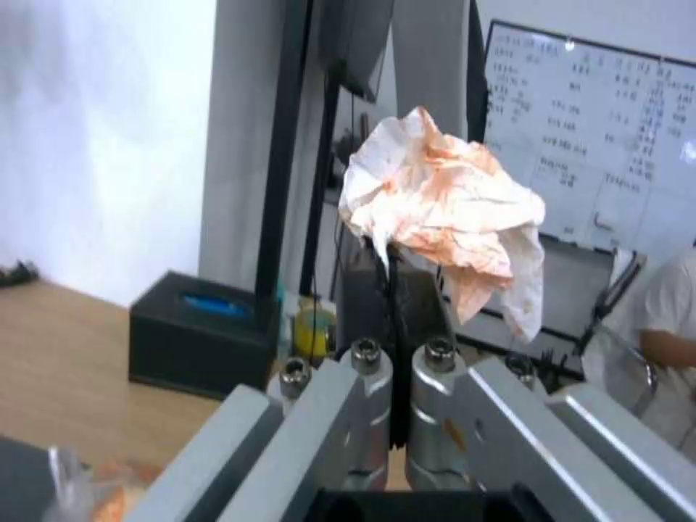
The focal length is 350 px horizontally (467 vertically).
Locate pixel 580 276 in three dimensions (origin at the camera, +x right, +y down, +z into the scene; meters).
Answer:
(1.863, 0.090, 2.825)

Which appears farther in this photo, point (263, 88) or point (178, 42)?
point (263, 88)

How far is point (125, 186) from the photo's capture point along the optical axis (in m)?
0.641

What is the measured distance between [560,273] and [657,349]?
4.676 feet

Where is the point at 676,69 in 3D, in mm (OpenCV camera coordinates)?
(2094, -925, 2248)

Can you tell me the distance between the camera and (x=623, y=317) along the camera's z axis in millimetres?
1691

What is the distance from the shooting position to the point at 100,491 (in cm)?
30.3

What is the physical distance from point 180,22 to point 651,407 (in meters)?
1.925

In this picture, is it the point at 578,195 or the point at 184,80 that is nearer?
the point at 184,80

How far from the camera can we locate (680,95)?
227.5 centimetres

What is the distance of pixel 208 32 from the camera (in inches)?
22.24

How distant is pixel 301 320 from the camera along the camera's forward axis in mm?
983

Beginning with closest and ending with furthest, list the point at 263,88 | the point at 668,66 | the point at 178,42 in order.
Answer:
the point at 178,42, the point at 263,88, the point at 668,66

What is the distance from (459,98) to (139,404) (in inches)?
51.17

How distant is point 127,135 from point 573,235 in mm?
2837

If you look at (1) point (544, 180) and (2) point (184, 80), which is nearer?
(2) point (184, 80)

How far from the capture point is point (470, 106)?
4.815ft

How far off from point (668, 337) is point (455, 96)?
3.865ft

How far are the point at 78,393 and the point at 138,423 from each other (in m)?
0.099

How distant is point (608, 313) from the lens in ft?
5.808

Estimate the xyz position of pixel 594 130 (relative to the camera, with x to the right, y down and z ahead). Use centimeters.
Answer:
(167.3, -66.8, 238.3)

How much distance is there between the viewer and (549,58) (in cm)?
230.0

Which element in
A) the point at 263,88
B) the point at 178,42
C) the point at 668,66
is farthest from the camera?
the point at 668,66
